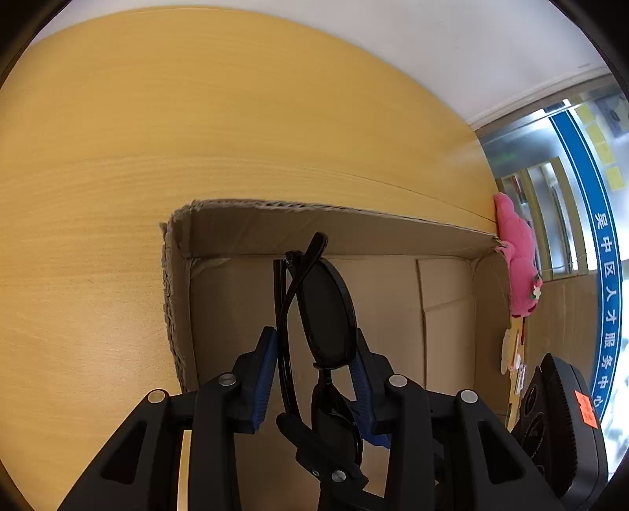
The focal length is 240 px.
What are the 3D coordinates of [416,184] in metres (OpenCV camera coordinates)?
(0.153, -0.120, 0.314)

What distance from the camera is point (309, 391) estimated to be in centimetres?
18.2

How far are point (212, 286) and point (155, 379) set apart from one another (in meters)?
0.084

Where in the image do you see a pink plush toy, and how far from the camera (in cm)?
(519, 263), 38.8 cm

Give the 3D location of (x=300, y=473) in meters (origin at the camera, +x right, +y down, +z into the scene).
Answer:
(-0.010, 0.192, 0.165)

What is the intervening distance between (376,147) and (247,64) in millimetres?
202

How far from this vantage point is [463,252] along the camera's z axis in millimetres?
299

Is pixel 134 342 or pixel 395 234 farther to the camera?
pixel 395 234

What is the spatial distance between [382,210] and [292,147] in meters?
0.122

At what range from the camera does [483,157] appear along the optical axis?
0.582m

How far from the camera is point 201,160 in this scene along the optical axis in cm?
17.5

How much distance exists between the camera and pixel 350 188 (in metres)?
0.246

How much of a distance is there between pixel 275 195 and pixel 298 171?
3.8 centimetres

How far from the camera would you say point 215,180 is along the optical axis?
17.8 cm

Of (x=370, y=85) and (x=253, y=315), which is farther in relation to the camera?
(x=370, y=85)

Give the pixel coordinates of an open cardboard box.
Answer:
(236,232)

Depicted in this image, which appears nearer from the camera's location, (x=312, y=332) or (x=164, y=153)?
(x=312, y=332)

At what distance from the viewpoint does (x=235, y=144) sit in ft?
0.631

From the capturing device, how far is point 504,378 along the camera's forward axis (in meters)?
0.272
